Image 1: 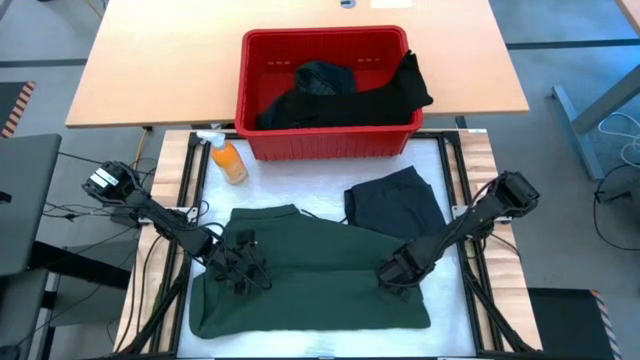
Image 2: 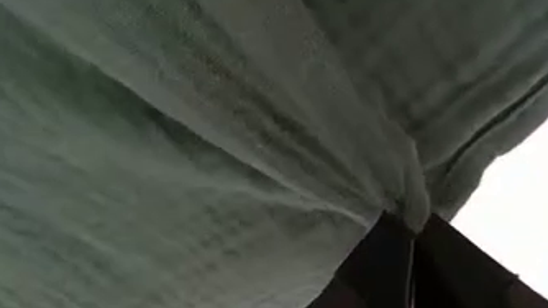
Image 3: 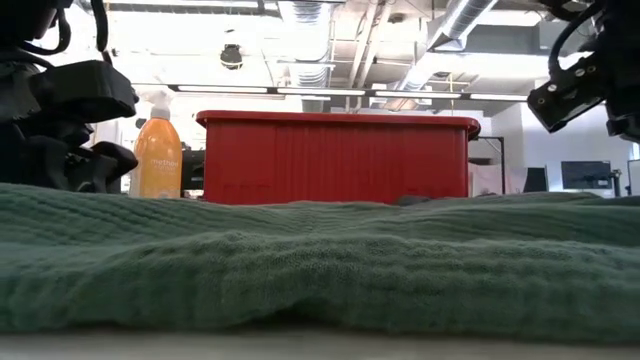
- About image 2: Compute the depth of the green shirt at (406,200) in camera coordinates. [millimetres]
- Roughly 110 mm.
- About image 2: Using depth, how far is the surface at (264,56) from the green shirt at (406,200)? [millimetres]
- roughly 42 mm
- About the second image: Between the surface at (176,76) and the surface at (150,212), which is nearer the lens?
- The surface at (176,76), I think.
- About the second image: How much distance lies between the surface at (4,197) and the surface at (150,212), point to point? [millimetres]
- They're about 34 mm apart.
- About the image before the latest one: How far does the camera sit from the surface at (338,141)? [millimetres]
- The camera is 113 mm from the surface at (338,141).
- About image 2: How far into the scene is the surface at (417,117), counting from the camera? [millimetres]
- About 114 mm from the camera.
